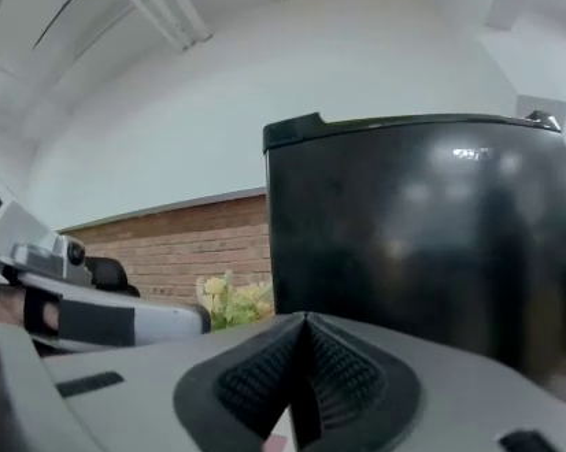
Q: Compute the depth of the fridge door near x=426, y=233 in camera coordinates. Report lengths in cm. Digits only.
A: 15.3
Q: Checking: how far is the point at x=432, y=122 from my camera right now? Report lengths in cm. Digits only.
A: 15.9
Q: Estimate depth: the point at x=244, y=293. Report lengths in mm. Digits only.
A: 400
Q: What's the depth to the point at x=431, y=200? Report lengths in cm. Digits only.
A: 15.4
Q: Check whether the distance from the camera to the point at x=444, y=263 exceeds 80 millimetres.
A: yes
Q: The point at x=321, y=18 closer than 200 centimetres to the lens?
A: yes
